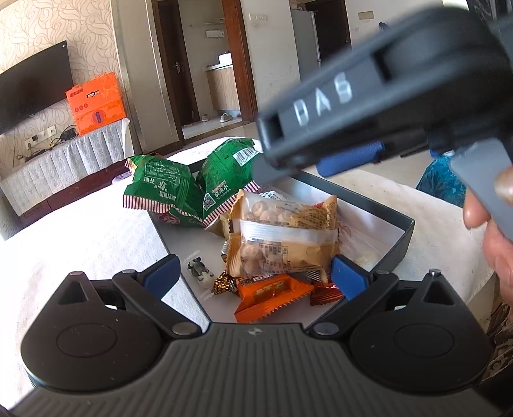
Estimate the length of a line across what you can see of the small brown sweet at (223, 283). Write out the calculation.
Physical size ≈ 1.7 cm
Opposite edges: (223, 271), (224, 292)
Size in the image = √((224 - 223)² + (292 - 271)²) = 21 px
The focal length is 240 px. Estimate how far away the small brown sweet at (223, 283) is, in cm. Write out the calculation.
Distance = focal length · physical size / size in the image = 240 · 1.7 / 21 = 19.4 cm
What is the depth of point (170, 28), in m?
2.677
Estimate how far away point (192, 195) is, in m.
0.252
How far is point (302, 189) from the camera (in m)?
0.286
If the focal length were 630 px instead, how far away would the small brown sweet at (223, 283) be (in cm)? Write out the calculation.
Distance = focal length · physical size / size in the image = 630 · 1.7 / 21 = 51.0 cm
